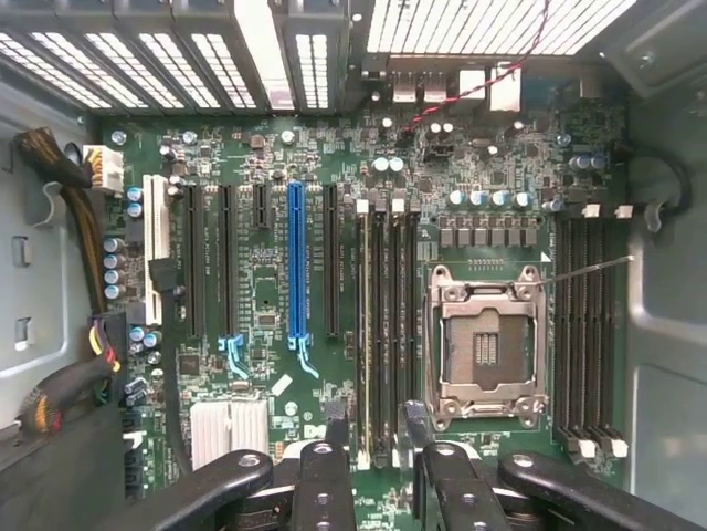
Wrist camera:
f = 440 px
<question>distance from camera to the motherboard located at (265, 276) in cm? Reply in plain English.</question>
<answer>Approximately 26.5 cm.</answer>
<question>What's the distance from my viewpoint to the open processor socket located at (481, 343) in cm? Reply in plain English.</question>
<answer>26.8 cm, roughly.</answer>
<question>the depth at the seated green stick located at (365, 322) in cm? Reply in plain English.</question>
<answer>Estimated at 26.5 cm.</answer>
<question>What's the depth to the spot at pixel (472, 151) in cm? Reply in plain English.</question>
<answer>26.8 cm from the camera.</answer>
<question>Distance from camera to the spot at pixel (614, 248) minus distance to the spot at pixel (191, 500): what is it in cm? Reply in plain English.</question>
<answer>Close to 19.0 cm.</answer>
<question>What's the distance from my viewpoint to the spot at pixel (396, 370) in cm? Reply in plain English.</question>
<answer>I'd estimate 26.7 cm.</answer>
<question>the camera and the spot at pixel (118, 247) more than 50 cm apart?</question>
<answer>no</answer>
